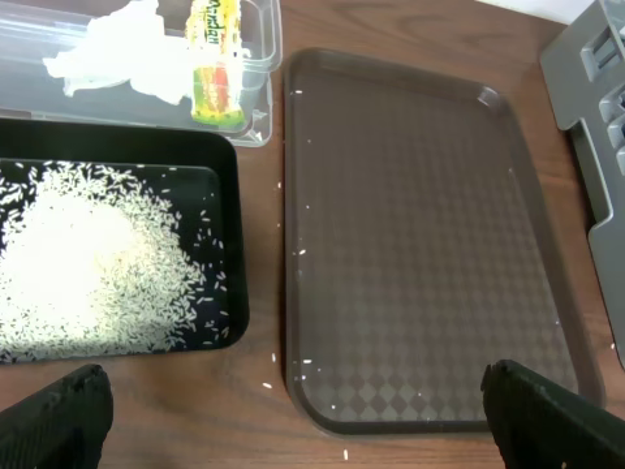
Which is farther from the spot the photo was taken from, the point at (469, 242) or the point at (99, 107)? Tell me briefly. The point at (469, 242).
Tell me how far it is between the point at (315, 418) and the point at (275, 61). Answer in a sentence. The distance is about 27.9 cm.
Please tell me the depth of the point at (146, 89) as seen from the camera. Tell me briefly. Maybe 37.5 cm.
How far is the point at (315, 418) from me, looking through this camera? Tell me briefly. Around 32.1 cm.
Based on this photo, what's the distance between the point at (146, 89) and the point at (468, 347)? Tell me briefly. Somewhere around 37.3 cm.
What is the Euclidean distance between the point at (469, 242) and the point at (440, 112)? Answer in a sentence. The distance is about 17.4 cm.
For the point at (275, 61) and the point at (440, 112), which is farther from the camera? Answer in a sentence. That would be the point at (440, 112).
